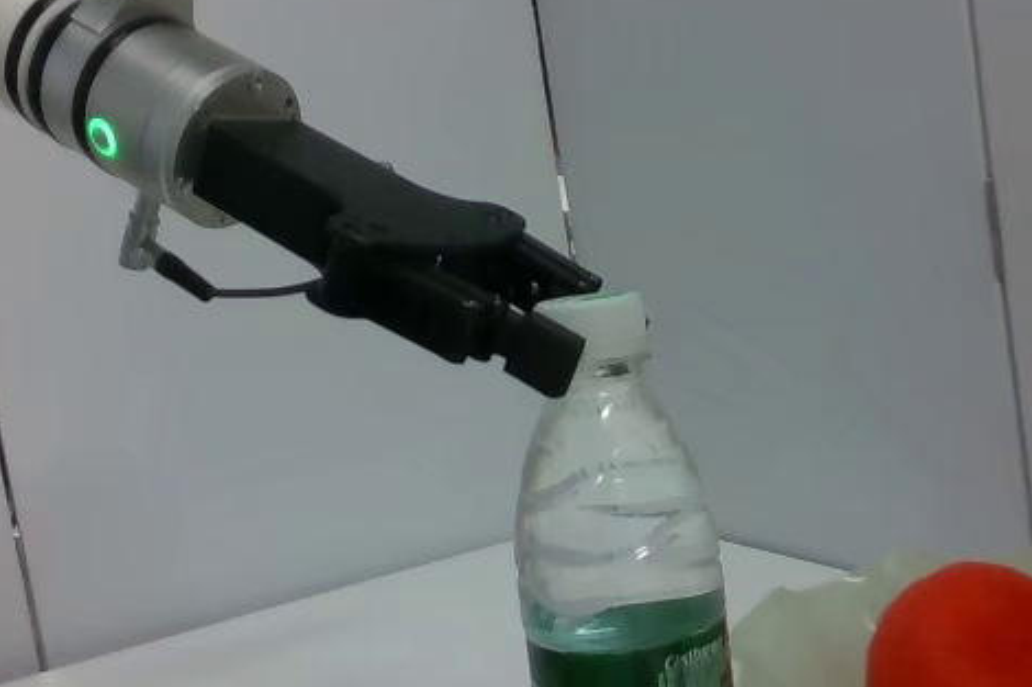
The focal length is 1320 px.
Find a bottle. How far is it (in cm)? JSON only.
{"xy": [615, 532], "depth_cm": 42.8}
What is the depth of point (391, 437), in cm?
91.7
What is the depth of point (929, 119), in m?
0.650
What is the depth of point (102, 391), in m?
0.829
